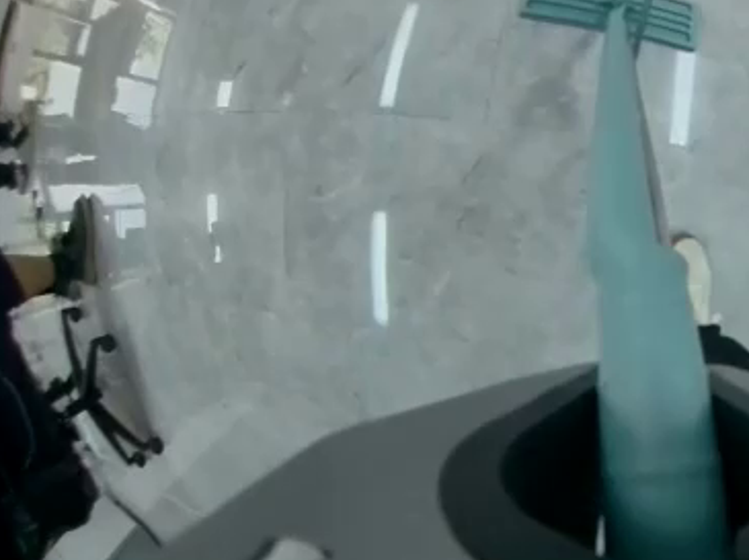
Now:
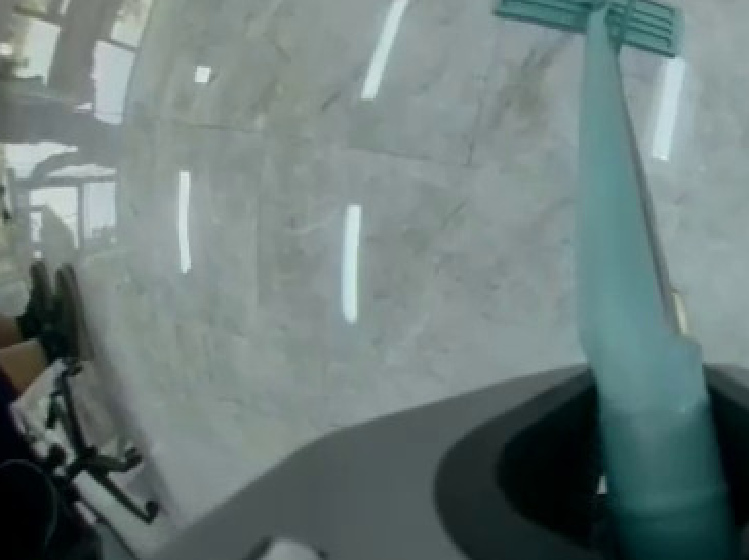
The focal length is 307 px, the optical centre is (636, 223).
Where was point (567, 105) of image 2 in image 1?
[576, 61]
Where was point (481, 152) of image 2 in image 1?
[497, 109]
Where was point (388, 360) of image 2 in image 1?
[412, 320]
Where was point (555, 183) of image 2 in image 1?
[569, 134]
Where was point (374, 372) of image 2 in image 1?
[398, 334]
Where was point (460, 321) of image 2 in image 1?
[482, 275]
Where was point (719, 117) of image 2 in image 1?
[725, 67]
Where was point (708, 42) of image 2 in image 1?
out of view
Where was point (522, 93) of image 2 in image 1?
[532, 52]
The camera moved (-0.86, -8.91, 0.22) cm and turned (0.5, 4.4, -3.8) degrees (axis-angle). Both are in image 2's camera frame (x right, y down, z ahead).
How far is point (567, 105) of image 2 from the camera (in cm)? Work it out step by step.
Match in image 1: (576, 61)
Lens distortion: too large to triangulate
Depth by eye ≈ 48.4 cm
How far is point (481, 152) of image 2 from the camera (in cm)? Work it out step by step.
Match in image 1: (497, 109)
Lens distortion: too large to triangulate
Depth by eye ≈ 44.6 cm
